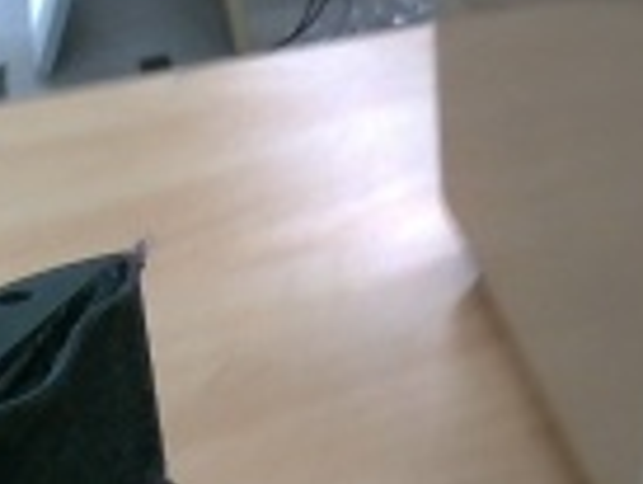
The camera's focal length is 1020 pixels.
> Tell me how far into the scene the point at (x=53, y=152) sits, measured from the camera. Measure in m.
approximately 0.439 metres
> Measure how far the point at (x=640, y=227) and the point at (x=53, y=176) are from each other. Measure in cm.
approximately 28.3 centimetres
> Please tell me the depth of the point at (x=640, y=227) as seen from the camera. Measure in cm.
approximately 19.8 centimetres
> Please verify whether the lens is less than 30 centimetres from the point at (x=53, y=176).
no
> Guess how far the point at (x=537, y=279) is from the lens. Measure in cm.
approximately 27.0 centimetres
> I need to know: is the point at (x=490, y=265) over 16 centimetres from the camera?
yes
